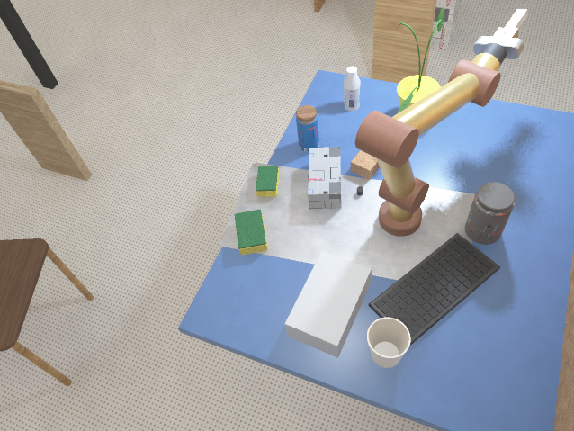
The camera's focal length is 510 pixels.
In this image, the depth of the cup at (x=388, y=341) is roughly 115 cm.
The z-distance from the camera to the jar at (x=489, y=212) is 117 cm.
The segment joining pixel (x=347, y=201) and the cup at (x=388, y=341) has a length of 41 cm.
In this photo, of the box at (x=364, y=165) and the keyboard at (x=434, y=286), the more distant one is the box.
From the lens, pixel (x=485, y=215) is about 118 cm away.
